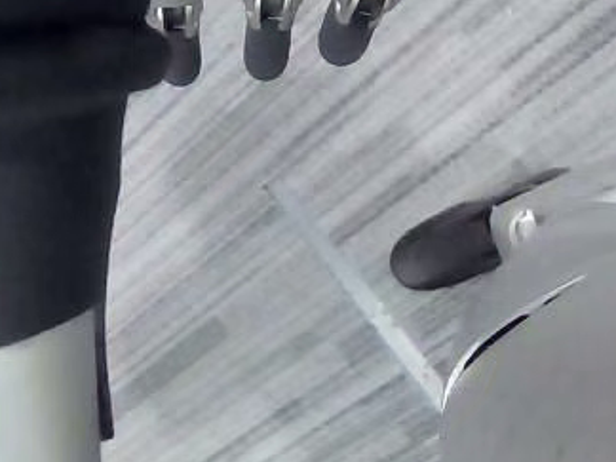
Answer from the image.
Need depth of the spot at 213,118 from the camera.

about 0.646 meters

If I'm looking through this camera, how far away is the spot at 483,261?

about 0.568 meters

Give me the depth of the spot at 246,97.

about 0.635 meters

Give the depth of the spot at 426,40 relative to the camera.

about 0.589 meters

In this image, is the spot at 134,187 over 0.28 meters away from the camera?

yes

